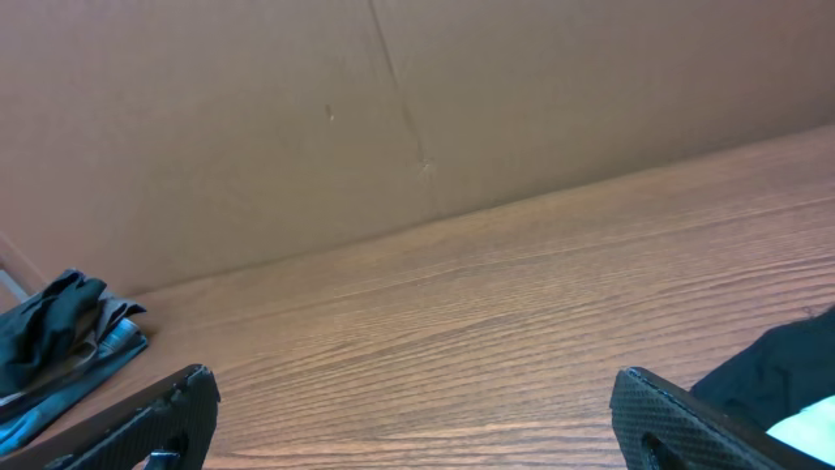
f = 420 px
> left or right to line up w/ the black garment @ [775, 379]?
right
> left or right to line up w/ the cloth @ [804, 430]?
right
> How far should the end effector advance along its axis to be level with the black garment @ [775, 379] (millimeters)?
120
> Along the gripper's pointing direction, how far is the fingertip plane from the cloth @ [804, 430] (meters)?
0.086
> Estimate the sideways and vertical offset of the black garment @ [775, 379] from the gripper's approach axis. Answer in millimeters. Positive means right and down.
(214, 111)
